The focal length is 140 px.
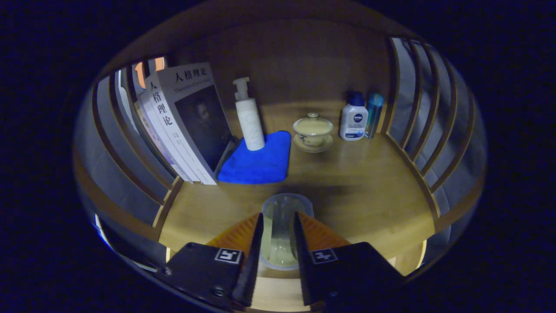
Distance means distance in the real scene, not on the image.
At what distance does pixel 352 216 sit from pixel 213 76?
0.412 meters

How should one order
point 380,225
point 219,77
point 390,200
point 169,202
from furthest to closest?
point 219,77
point 169,202
point 390,200
point 380,225

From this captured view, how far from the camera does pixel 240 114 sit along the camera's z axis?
26.2 centimetres

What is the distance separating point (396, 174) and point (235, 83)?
0.393 meters

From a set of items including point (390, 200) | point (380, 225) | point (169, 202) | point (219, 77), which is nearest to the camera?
point (380, 225)

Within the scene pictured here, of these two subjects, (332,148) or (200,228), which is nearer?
(200,228)

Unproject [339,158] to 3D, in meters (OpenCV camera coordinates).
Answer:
(0.121, 0.000, 0.275)

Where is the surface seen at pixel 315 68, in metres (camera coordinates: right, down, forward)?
(0.070, -0.215, 0.224)

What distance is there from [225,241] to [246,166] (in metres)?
0.192

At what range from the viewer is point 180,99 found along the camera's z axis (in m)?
0.154

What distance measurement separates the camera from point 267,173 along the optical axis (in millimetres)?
252

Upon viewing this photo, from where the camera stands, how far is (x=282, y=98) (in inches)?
11.15

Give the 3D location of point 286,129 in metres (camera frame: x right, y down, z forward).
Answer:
(0.010, -0.085, 0.343)

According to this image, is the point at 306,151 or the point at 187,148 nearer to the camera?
the point at 187,148

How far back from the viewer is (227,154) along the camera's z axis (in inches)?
11.72

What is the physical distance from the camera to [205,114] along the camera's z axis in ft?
0.755

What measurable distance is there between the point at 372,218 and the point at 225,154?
32.1 centimetres

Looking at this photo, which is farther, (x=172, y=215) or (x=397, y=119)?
(x=397, y=119)

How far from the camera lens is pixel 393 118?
25.4cm

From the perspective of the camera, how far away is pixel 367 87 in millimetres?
237

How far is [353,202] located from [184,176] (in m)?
0.345

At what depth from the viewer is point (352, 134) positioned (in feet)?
0.984

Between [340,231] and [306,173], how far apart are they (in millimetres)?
137
